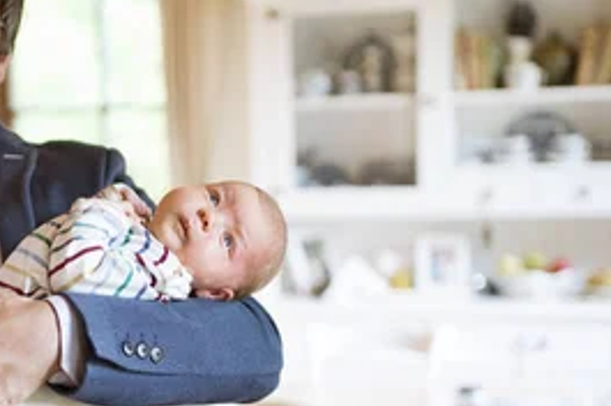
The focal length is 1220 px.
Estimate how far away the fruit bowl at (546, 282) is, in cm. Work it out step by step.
Edge pixels: (498, 286), (584, 282)
Physical size ≈ 30.4 cm
Size in the image = √((584 - 498)² + (286 - 282)²) = 86 px
Depth = focal length × physical size / size in the image = 1220 × 30.4 / 86 = 431.3 cm
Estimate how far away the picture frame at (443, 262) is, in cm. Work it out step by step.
Edge pixels: (443, 232), (443, 292)
Physical size ≈ 22.1 cm
Size in the image = 292 - 232 = 60 px
Depth = focal length × physical size / size in the image = 1220 × 22.1 / 60 = 449.4 cm
